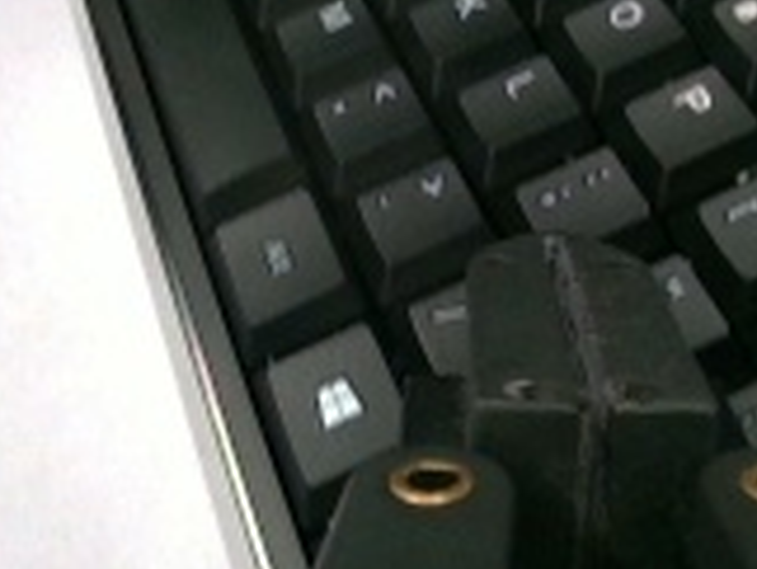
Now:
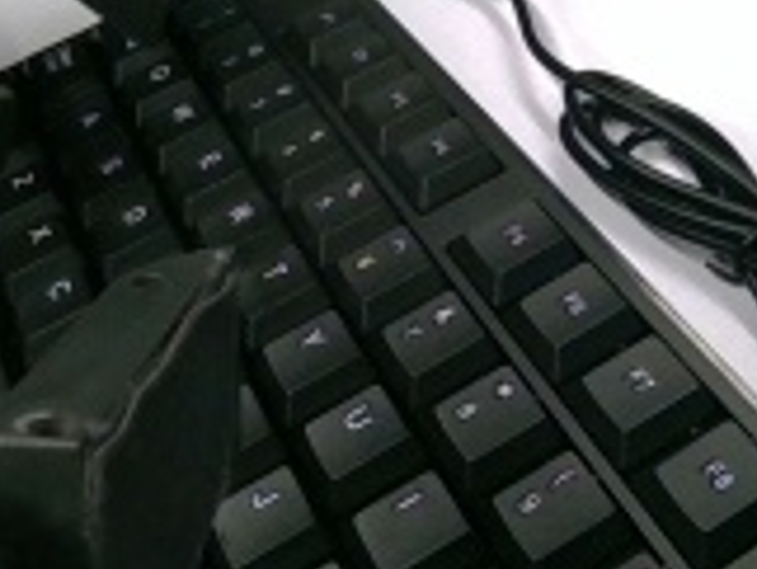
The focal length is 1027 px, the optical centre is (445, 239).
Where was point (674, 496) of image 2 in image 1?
out of view
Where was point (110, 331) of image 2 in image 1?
on the gripper
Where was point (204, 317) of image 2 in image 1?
on the gripper
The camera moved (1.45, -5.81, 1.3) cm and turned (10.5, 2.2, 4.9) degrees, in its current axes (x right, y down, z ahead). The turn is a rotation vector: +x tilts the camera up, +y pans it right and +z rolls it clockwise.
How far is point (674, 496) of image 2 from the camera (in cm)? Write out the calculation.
In image 1: out of view, so can't triangulate
Depth ≈ 14.4 cm
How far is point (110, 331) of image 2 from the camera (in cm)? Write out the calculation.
In image 1: it moves with the camera, so can't triangulate
Depth ≈ 8.0 cm
